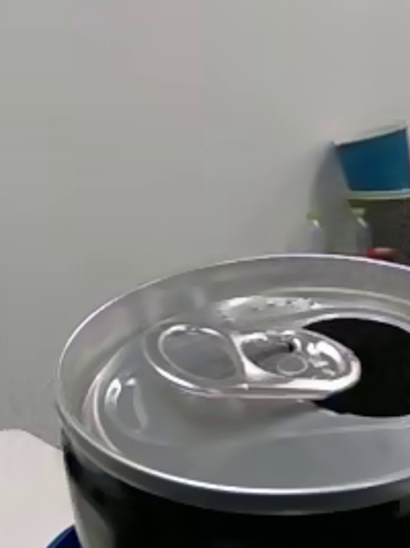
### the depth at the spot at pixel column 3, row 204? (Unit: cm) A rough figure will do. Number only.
156

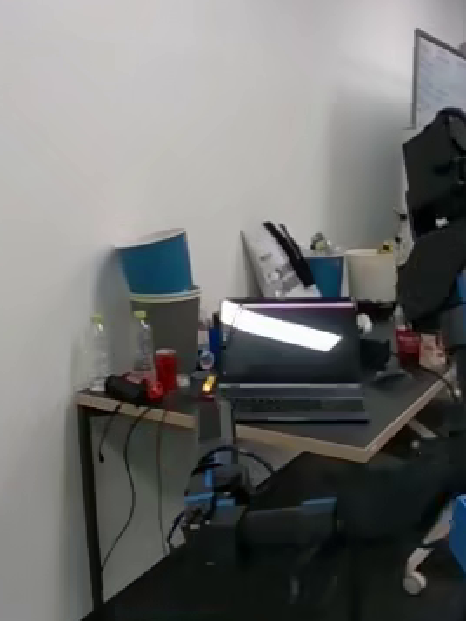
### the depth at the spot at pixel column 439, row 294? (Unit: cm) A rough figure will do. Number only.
47

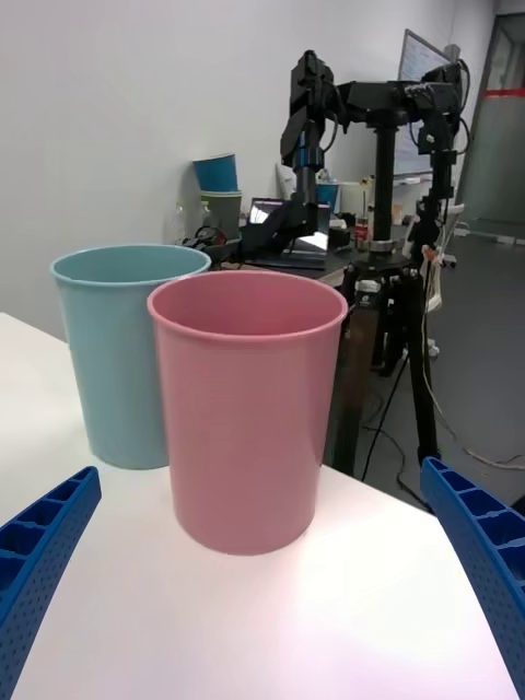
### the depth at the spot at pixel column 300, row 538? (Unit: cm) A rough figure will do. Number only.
41

